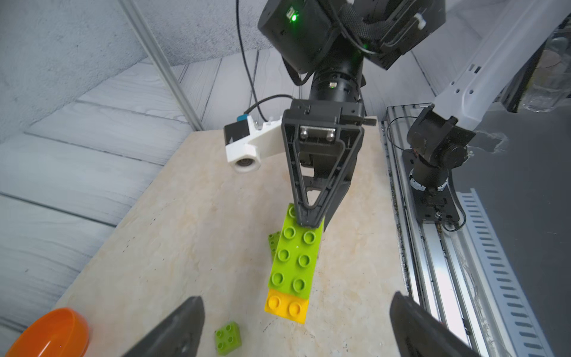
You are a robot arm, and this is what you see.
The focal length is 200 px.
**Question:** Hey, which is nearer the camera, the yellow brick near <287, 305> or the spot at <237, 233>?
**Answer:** The yellow brick near <287, 305> is nearer.

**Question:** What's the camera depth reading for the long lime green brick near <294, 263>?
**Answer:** Its depth is about 152 mm.

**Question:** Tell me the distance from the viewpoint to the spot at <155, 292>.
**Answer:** The camera is 387 mm from the spot at <155, 292>.

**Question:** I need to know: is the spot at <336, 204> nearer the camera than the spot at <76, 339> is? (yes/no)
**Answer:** yes

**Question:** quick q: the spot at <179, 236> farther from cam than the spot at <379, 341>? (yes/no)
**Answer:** yes

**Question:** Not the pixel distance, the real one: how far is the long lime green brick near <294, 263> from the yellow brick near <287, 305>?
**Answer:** About 28 mm apart.

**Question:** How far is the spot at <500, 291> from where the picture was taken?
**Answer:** It's roughly 294 mm from the lens.

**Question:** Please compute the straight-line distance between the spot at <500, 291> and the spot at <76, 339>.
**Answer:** It comes to 660 mm.

